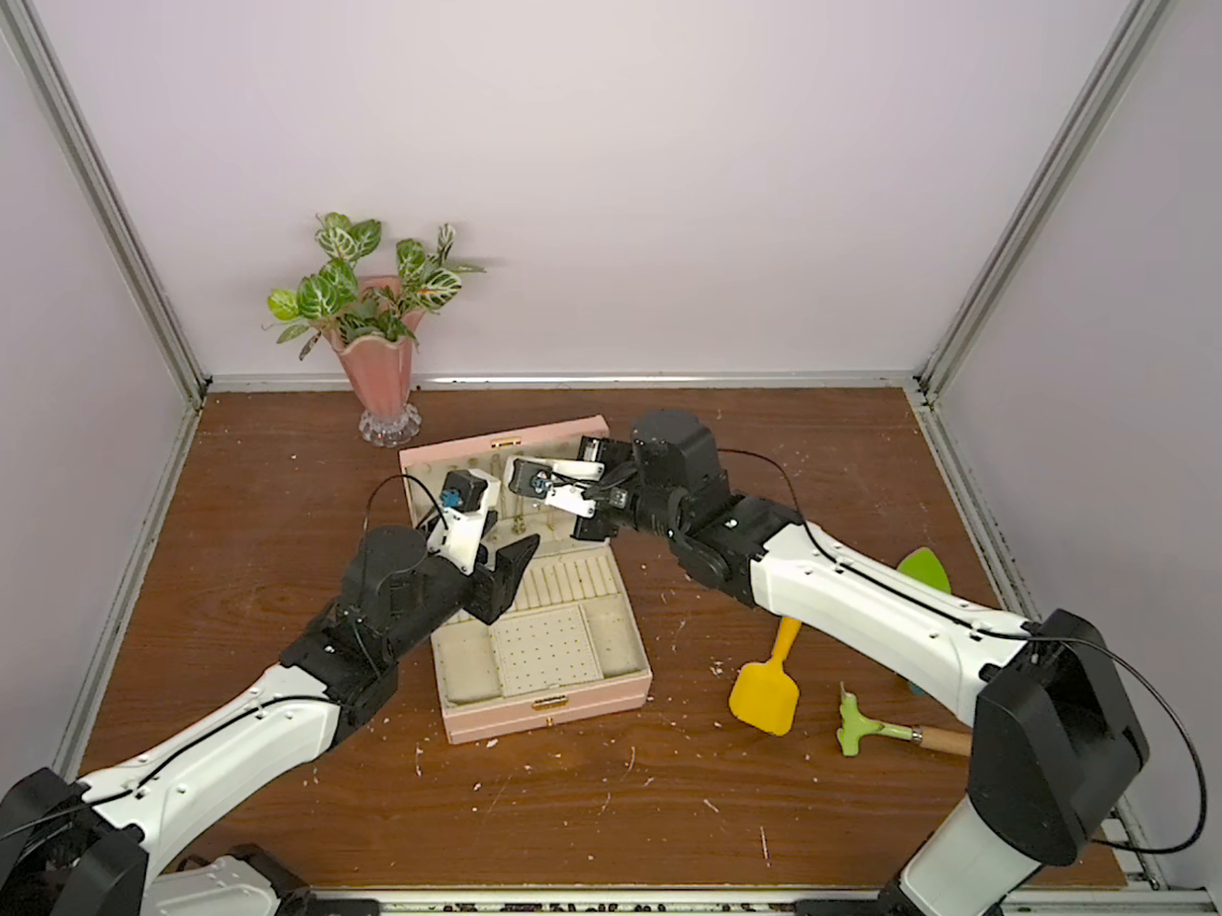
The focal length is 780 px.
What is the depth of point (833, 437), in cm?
117.3
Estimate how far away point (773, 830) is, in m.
0.820
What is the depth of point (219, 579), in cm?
102.4
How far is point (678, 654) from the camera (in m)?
0.944
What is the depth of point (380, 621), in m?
0.629
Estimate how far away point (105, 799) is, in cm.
45.0
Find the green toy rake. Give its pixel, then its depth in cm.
(854, 724), 88.8 cm
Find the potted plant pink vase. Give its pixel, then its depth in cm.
(372, 322), 103.4 cm
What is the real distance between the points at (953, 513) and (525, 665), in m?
0.655
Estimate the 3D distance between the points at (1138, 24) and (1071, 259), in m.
0.257
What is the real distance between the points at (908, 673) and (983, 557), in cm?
64.6
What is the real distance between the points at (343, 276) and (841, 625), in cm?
70.3
